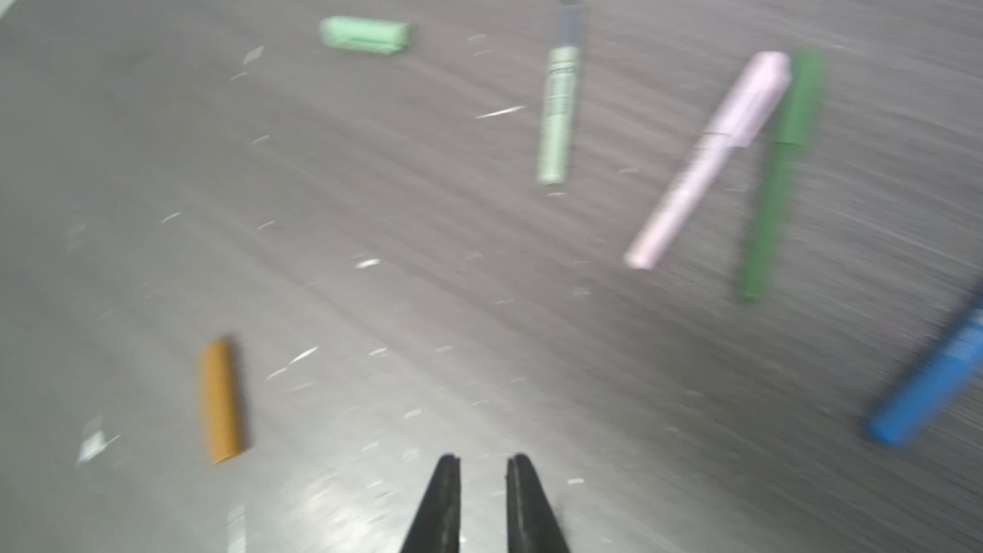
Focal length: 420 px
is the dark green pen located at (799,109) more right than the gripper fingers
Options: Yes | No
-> Yes
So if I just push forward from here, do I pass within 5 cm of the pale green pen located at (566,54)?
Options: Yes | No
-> No
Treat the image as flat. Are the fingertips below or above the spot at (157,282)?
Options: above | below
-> below
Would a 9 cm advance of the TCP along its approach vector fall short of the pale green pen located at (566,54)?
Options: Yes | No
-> Yes
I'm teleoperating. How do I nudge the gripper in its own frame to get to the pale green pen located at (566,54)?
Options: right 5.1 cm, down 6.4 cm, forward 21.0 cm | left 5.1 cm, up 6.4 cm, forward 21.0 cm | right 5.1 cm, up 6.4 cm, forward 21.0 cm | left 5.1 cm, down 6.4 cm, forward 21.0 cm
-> right 5.1 cm, up 6.4 cm, forward 21.0 cm
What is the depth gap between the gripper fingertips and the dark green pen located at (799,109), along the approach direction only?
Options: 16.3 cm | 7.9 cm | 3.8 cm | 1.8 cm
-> 16.3 cm
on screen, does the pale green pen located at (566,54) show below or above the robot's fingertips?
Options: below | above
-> above
